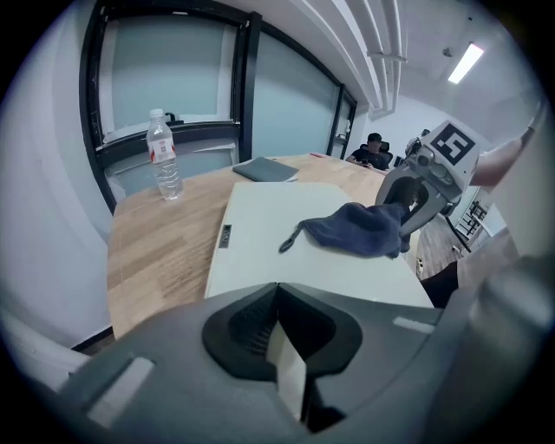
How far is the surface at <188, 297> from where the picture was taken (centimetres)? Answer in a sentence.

I'd say 13.3 cm.

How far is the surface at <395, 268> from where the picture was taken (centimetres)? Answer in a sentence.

I'd say 12.9 cm.

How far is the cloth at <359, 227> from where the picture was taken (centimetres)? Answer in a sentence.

I'd say 16.7 cm.

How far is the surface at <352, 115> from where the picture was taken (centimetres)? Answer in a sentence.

I'd say 201.9 cm.

